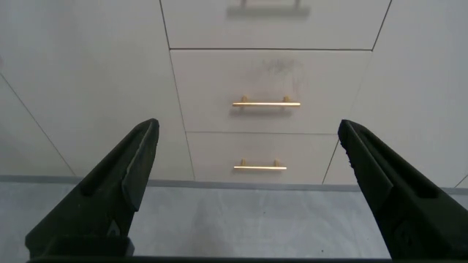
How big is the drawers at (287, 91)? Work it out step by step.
Physical span ~ 39.3 cm
Endpoints: (179, 90), (353, 92)
Span in the image = sqrt((353 - 179)**2 + (92 - 90)**2) = 174 px
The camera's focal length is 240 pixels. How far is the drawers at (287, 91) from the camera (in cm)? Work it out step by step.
Distance from the camera = focal length * physical span / span in the image = 240 * 39.3 / 174 = 54.2 cm
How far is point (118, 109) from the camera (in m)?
0.594
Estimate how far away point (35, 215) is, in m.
0.800
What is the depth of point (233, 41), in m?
0.466
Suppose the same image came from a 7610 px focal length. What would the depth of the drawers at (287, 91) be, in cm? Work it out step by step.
Distance from the camera = focal length * physical span / span in the image = 7610 * 39.3 / 174 = 1718.8 cm
